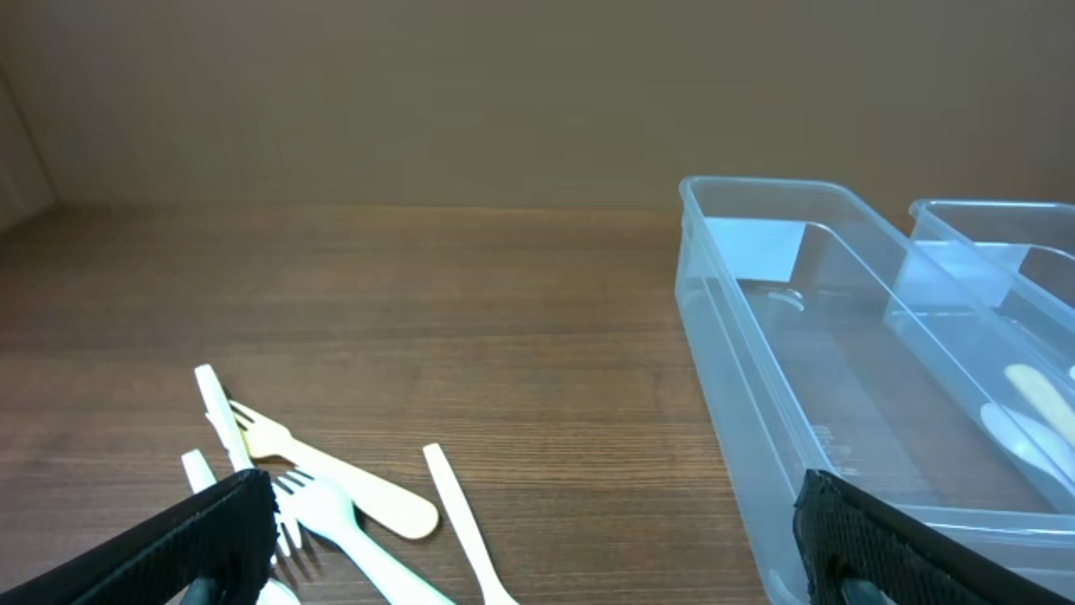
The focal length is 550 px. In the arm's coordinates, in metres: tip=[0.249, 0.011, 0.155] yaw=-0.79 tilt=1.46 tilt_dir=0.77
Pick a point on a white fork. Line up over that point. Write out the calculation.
White fork: pixel (323, 506)
Spot straight below the gripper: below the image
Error right in the image ≈ -0.102 m
Error up in the image ≈ 0.109 m
Image right, in the arm's axes = (cos(yaw), sin(yaw)) = (cos(-0.79), sin(-0.79)) = (0.704, -0.710)
Image up, in the arm's axes = (-sin(yaw), cos(yaw)) = (0.710, 0.704)
Move = error right · image right + error up · image up = -0.102 · (0.704, -0.710) + 0.109 · (0.710, 0.704) = (0.006, 0.149) m
Target = tip + move = (0.249, 0.011) + (0.006, 0.149) = (0.255, 0.160) m
Distance to move = √(0.006² + 0.149²) = 0.149 m
Lined up before the move (within 0.02 m)? 0.149 ≥ 0.02, so no
